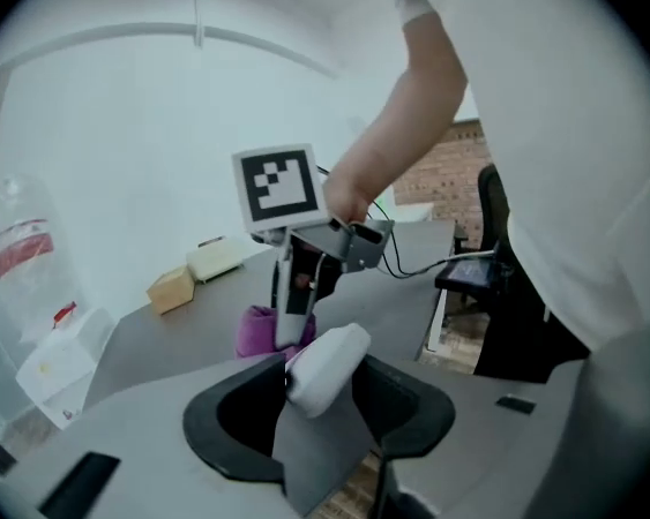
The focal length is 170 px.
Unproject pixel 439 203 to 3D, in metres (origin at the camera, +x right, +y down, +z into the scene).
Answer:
(1.093, -0.543, 1.486)

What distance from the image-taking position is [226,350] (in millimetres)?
221

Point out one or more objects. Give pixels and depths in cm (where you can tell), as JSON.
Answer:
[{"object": "black chair", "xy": [498, 278]}, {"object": "cloth", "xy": [253, 330], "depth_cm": 15.9}]

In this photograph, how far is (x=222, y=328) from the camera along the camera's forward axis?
278 millimetres

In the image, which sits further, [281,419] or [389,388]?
[281,419]

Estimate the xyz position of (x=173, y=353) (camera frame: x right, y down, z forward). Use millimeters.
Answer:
(-264, 163, 218)

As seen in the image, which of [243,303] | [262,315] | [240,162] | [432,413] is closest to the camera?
[432,413]

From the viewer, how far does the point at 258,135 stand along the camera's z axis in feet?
2.561

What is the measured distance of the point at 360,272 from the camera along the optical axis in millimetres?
386

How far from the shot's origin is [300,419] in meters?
0.120

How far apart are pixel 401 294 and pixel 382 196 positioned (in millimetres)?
1535

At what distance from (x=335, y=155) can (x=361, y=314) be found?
1.351 metres

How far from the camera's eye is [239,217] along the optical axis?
75.4cm

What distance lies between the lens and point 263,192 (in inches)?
4.69

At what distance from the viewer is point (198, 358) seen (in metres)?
0.207

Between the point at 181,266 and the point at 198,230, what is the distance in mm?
167

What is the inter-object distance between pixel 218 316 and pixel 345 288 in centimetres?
27.4

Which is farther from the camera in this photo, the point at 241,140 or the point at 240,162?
the point at 241,140
